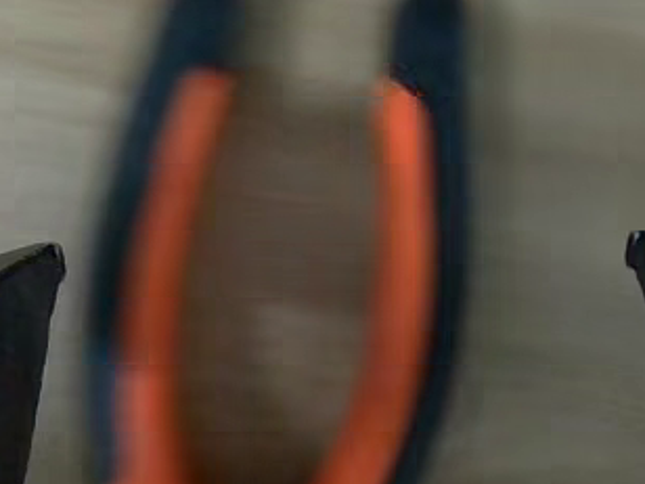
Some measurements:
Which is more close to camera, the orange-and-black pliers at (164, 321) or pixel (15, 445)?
Pixel (15, 445)

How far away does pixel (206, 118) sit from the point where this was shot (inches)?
Approximately 5.1 in

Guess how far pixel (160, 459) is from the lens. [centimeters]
Approximately 12.1 cm

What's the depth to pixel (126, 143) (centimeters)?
Approximately 12.8 cm

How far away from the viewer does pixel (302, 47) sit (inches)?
Approximately 5.3 in

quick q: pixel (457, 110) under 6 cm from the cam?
No

